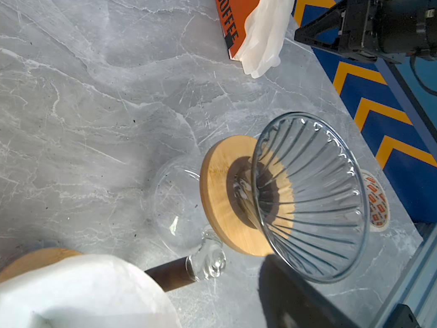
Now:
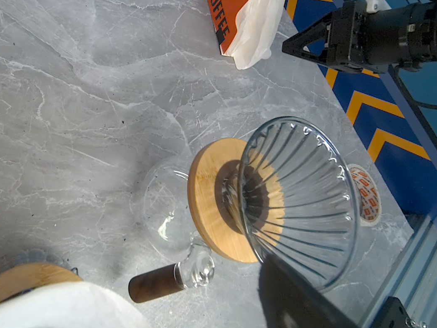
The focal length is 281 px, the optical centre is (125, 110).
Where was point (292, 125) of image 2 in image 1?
[303, 121]
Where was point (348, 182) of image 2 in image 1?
[358, 178]
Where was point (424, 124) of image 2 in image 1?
[432, 131]
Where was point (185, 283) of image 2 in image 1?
[197, 275]
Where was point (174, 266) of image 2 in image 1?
[186, 259]
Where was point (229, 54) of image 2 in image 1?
[238, 58]
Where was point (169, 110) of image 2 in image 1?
[179, 111]
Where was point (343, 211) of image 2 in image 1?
[353, 206]
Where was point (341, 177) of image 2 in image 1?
[351, 172]
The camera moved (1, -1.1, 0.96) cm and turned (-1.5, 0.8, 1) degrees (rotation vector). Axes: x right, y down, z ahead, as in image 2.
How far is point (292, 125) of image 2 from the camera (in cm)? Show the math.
In image 1: (303, 121)
Lens distortion: small
Corrected for the turn = (303, 121) rotated by (1.5, -0.8, -1) degrees = (298, 111)
Disparity in y = 111 − 125 = -14 px
Pixels from centre = 111 − 110 = 1 px
Depth = (focal length × move down − pixels from centre × move ahead) / disparity = (281 × (-1.1) − 1 × 0.96) / (-14) = (-309.1 − 0.96) / (-14) = -310.06 / (-14) = 22.1 cm
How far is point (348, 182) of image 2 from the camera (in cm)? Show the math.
In image 1: (358, 178)
Lens distortion: small, but non-square pixels can throw off triangulation
Depth ≈ 21.6 cm
